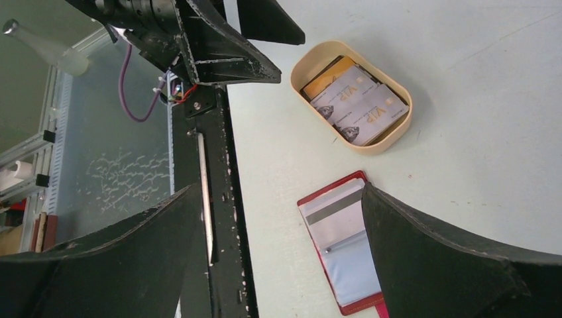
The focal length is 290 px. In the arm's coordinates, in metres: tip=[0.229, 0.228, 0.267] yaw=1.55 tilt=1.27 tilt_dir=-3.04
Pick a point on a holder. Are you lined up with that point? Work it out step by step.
Holder: at (338, 246)
Going straight down, the gripper lands at: (355, 233)
Offset right in the picture ≈ -0.024 m
Offset up in the picture ≈ -0.015 m
Picture right, in the arm's axes = (cos(yaw), sin(yaw)) = (cos(1.55), sin(1.55)) = (0.021, 1.000)
Picture up, in the arm's axes = (-sin(yaw), cos(yaw)) = (-1.000, 0.021)
Move = offset right * picture right + offset up * picture up = -0.024 * (0.021, 1.000) + (-0.015) * (-1.000, 0.021) = (0.014, -0.024) m
Goal = tip + move = (0.229, 0.228) + (0.014, -0.024) = (0.243, 0.204) m
Distance to move = sqrt(0.014^2 + (-0.024)^2) = 0.028 m
Lined up (within 0.02 m)? 0.028 >= 0.02, so no
